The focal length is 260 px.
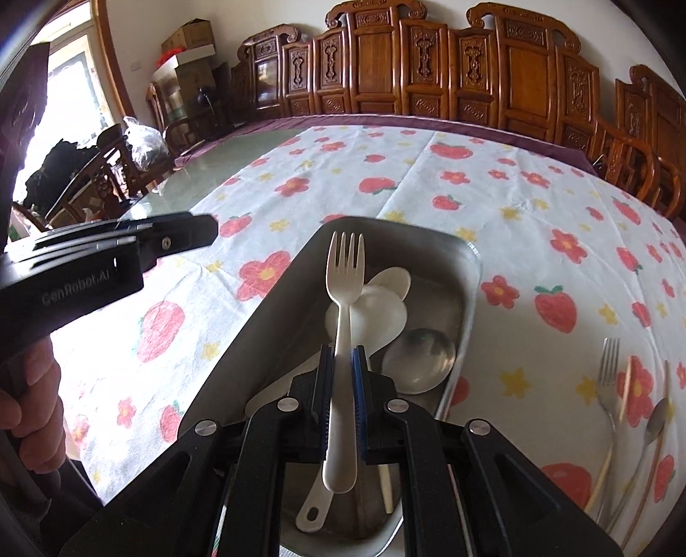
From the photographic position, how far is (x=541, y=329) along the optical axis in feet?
0.55

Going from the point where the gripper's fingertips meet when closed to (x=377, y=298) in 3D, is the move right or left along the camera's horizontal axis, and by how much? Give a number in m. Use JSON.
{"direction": "right", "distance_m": 0.022}

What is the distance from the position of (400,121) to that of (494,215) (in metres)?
0.86

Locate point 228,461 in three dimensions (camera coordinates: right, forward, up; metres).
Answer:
(-0.033, 0.061, -0.051)

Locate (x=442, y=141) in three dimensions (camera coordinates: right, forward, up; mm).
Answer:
(199, 434, 290)

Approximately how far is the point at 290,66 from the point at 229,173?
1.18m

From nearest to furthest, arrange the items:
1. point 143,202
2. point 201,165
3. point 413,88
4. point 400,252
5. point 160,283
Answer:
1. point 400,252
2. point 160,283
3. point 143,202
4. point 201,165
5. point 413,88

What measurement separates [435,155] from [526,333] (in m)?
0.34

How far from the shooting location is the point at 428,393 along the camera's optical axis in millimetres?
156

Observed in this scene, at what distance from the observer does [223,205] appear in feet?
1.25

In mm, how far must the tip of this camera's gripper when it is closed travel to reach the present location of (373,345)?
35

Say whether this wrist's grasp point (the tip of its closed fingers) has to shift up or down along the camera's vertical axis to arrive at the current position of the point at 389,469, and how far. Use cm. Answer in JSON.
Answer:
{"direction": "down", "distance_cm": 7.2}

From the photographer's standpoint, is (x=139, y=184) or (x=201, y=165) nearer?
(x=201, y=165)

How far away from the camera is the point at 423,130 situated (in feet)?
1.60

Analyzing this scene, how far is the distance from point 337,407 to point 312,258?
0.12m

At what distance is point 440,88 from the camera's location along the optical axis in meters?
0.84

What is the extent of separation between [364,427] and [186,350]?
0.20 meters

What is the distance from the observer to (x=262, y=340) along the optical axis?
0.17 m

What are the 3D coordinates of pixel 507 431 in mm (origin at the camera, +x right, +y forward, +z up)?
(108, 129, -93)

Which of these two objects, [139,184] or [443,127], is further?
[139,184]

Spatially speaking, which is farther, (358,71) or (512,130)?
(358,71)

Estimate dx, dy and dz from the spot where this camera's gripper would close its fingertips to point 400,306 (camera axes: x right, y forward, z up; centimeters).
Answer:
(3.8, 4.1, 2.5)

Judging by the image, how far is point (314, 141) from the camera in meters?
0.52

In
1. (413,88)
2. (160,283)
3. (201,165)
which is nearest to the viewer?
(160,283)

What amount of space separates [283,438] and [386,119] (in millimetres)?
1176

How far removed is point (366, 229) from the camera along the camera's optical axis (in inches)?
8.02

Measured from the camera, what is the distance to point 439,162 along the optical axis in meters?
0.37
